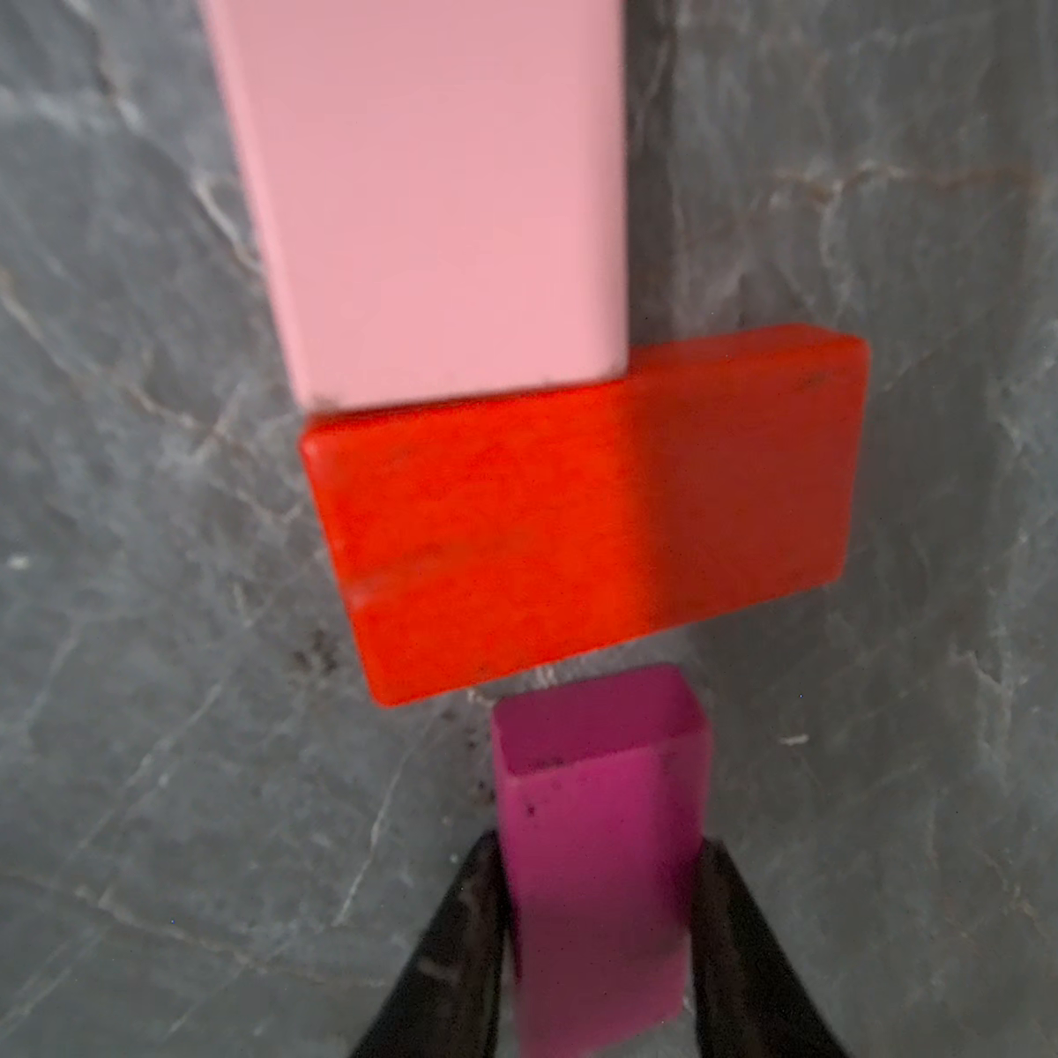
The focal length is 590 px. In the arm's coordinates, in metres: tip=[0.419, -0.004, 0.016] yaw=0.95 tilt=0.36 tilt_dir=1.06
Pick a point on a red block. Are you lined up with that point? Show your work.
Red block: pixel (538, 526)
Going straight down, the gripper lands at: (607, 869)
Error right in the image: about -0.011 m
Error up in the image: about 0.062 m
Image right, in the arm's axes = (cos(yaw), sin(yaw)) = (cos(0.95), sin(0.95)) = (0.582, 0.813)
Image up, in the arm's axes = (-sin(yaw), cos(yaw)) = (-0.813, 0.582)
Move = error right * image right + error up * image up = -0.011 * (0.582, 0.813) + 0.062 * (-0.813, 0.582) = (-0.057, 0.027) m
Target = tip + move = (0.419, -0.004) + (-0.057, 0.027) = (0.362, 0.023) m
Distance to move = sqrt((-0.057)^2 + 0.027^2) = 0.063 m
Lined up (within 0.02 m)? 0.063 >= 0.02, so no
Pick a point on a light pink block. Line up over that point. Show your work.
Light pink block: pixel (426, 122)
Going straight down, the gripper lands at: (607, 869)
Error right in the image: about -0.018 m
Error up in the image: about 0.093 m
Image right, in the arm's axes = (cos(yaw), sin(yaw)) = (cos(0.95), sin(0.95)) = (0.582, 0.813)
Image up, in the arm's axes = (-sin(yaw), cos(yaw)) = (-0.813, 0.582)
Move = error right * image right + error up * image up = -0.018 * (0.582, 0.813) + 0.093 * (-0.813, 0.582) = (-0.086, 0.039) m
Target = tip + move = (0.419, -0.004) + (-0.086, 0.039) = (0.333, 0.035) m
Distance to move = sqrt((-0.086)^2 + 0.039^2) = 0.094 m
Lined up already (within 0.02 m)? 0.094 >= 0.02, so no
